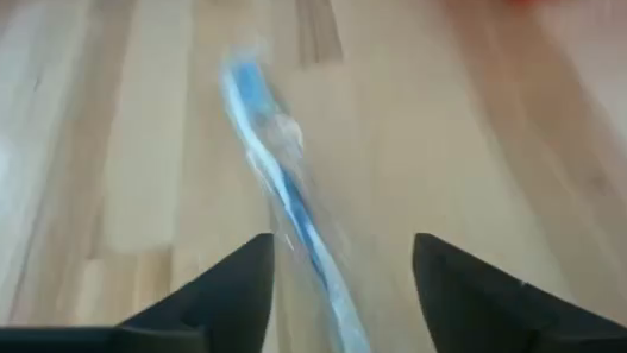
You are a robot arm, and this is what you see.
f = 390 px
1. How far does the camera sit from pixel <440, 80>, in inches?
About 6.9 in
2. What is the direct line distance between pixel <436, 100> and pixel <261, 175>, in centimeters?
About 8.4 cm
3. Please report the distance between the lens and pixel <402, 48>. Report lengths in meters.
About 0.190 m
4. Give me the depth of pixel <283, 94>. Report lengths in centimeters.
About 19.4 cm
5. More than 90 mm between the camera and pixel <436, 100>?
Yes
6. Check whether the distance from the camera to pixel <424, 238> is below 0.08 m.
No
